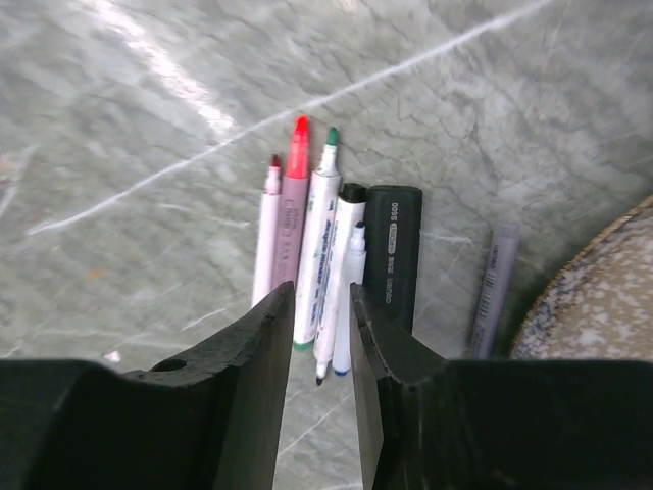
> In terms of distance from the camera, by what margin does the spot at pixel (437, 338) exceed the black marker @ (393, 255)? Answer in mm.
About 28 mm.
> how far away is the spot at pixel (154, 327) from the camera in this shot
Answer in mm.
About 222 mm.
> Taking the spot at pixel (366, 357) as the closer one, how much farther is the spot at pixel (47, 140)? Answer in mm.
About 108 mm.
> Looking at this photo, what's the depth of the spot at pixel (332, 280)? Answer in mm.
About 188 mm.
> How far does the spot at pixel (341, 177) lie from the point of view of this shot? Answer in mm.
About 183 mm.
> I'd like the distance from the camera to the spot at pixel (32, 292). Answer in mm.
About 222 mm.
